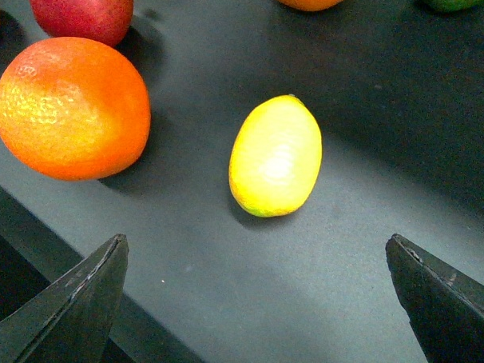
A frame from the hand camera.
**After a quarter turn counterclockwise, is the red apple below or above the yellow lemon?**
below

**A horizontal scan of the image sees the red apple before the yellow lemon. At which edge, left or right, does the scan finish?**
right

